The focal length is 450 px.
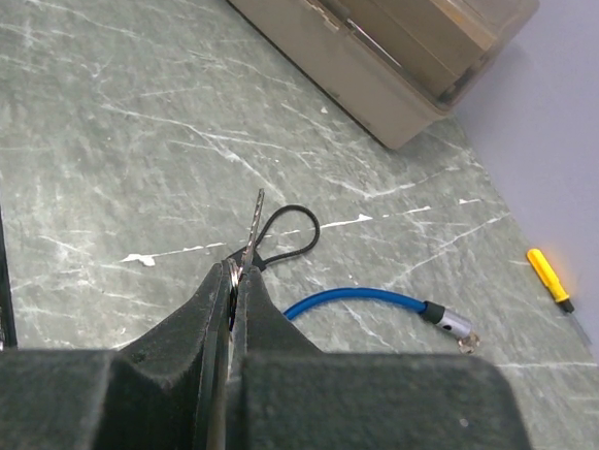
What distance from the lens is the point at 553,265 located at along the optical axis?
0.710m

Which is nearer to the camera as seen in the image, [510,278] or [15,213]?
[15,213]

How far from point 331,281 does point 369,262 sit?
6.6 centimetres

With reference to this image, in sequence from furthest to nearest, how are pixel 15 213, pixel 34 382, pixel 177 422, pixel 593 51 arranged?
pixel 593 51 > pixel 15 213 > pixel 177 422 > pixel 34 382

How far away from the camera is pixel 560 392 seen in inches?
24.35

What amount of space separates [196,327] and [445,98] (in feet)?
1.897

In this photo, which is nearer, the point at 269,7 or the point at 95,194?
the point at 95,194

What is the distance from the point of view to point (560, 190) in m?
0.685

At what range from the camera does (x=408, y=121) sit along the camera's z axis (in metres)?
0.627

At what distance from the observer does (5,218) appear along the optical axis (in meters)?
0.403

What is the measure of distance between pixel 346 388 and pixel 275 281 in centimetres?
47.5

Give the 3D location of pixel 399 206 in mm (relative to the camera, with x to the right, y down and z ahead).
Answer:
(138, -26, 646)

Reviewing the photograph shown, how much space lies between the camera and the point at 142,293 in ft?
1.417

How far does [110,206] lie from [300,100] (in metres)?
0.327

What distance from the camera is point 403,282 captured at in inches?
23.09

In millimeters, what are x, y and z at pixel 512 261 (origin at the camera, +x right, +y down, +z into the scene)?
(313, 54, 695)

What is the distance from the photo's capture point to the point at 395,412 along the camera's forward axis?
0.032 m

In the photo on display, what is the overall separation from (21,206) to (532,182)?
0.697m

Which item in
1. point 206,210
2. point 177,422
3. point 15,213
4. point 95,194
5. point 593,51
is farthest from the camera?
point 593,51

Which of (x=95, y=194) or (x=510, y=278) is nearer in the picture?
(x=95, y=194)

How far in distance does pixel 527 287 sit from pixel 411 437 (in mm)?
731

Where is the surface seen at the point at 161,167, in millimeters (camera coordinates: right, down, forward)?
(-161, -66, 504)

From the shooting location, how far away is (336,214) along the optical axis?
1.929 ft
